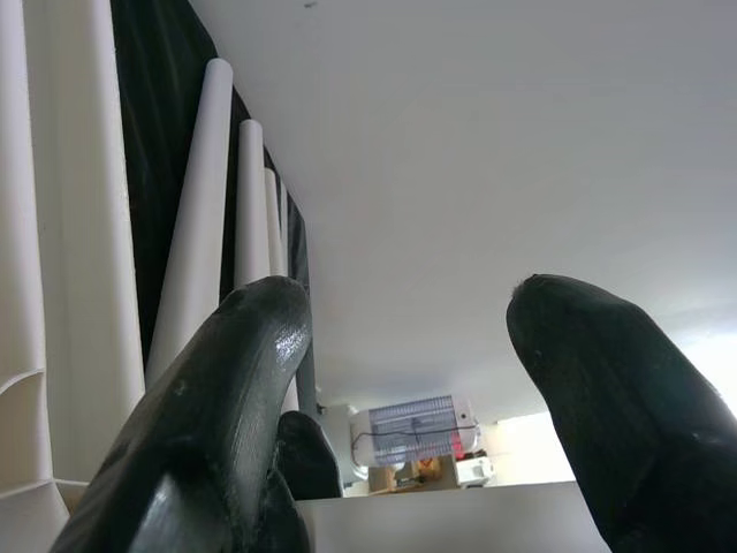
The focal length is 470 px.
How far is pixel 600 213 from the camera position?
2.786 feet

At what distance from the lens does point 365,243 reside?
2.808 feet

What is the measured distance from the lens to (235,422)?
60 millimetres

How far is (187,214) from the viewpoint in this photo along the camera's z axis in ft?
1.091

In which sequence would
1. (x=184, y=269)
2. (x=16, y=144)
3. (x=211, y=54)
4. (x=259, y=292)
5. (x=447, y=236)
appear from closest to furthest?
1. (x=259, y=292)
2. (x=16, y=144)
3. (x=184, y=269)
4. (x=211, y=54)
5. (x=447, y=236)

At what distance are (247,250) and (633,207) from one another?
72.8 centimetres

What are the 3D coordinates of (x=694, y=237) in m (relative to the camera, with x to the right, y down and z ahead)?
(0.638, -0.078, 0.921)

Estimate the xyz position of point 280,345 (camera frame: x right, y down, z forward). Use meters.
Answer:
(-0.015, 0.011, 0.074)

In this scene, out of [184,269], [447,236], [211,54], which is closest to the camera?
[184,269]

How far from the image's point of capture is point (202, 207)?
1.127ft

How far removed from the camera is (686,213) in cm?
86.7

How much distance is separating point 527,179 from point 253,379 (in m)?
0.789

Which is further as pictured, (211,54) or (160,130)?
(211,54)

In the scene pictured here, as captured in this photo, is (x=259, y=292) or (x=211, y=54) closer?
(x=259, y=292)

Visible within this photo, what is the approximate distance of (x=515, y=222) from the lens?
0.851m

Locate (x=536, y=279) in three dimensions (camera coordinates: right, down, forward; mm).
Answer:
(34, 0, 98)

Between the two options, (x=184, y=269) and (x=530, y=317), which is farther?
(x=184, y=269)

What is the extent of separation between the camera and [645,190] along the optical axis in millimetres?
825

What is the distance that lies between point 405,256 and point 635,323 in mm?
825

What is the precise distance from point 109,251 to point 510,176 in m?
0.680

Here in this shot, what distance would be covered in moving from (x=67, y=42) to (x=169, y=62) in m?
0.172

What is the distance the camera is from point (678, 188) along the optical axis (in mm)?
827
